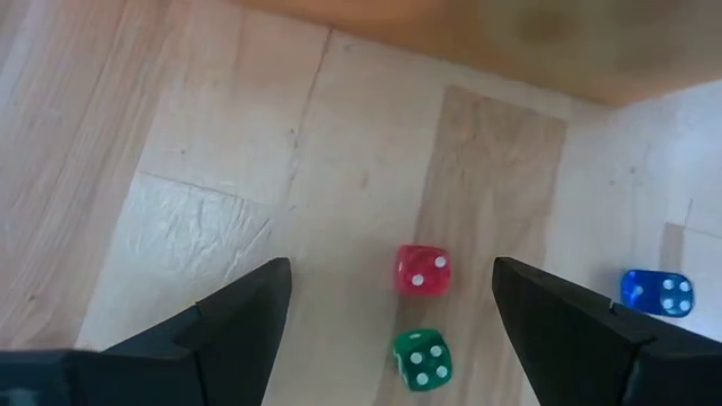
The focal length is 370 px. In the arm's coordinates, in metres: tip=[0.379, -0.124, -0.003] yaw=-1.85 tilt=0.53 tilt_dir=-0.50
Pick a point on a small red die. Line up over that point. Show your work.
Small red die: at (422, 271)
Going straight down, the gripper lands at: (397, 270)
Offset right in the picture ≈ 0.006 m
Offset up in the picture ≈ 0.000 m
Picture right, in the arm's axes = (cos(yaw), sin(yaw)) = (cos(-1.85), sin(-1.85)) = (-0.276, -0.961)
Picture up, in the arm's axes = (-sin(yaw), cos(yaw)) = (0.961, -0.276)
Move = offset right × picture right + offset up × picture up = 0.006 × (-0.276, -0.961) + 0.000 × (0.961, -0.276) = (-0.002, -0.006) m
New position = tip + move = (0.379, -0.124) + (-0.002, -0.006) = (0.377, -0.130) m
Length of the move = √((-0.002)² + (-0.006)²) = 0.006 m
Lined up before the move (within 0.02 m)? 0.006 < 0.02, so yes
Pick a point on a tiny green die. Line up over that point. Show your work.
Tiny green die: at (420, 349)
Going straight down, the gripper lands at: (397, 270)
Offset right in the picture ≈ 0.005 m
Offset up in the picture ≈ -0.022 m
Picture right, in the arm's axes = (cos(yaw), sin(yaw)) = (cos(-1.85), sin(-1.85)) = (-0.276, -0.961)
Picture up, in the arm's axes = (-sin(yaw), cos(yaw)) = (0.961, -0.276)
Move = offset right × picture right + offset up × picture up = 0.005 × (-0.276, -0.961) + (-0.022) × (0.961, -0.276) = (-0.023, 0.001) m
New position = tip + move = (0.379, -0.124) + (-0.023, 0.001) = (0.356, -0.123) m
Length of the move = √((-0.023)² + 0.001²) = 0.023 m
Lined up before the move (within 0.02 m)? 0.023 ≥ 0.02, so no
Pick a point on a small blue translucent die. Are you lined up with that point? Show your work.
Small blue translucent die: at (658, 292)
Going straight down, the gripper lands at: (397, 270)
Offset right in the picture ≈ 0.083 m
Offset up in the picture ≈ -0.007 m
Picture right, in the arm's axes = (cos(yaw), sin(yaw)) = (cos(-1.85), sin(-1.85)) = (-0.276, -0.961)
Picture up, in the arm's axes = (-sin(yaw), cos(yaw)) = (0.961, -0.276)
Move = offset right × picture right + offset up × picture up = 0.083 × (-0.276, -0.961) + (-0.007) × (0.961, -0.276) = (-0.030, -0.078) m
New position = tip + move = (0.379, -0.124) + (-0.030, -0.078) = (0.349, -0.202) m
Length of the move = √((-0.030)² + (-0.078)²) = 0.084 m
Lined up (within 0.02 m)? 0.084 ≥ 0.02, so no
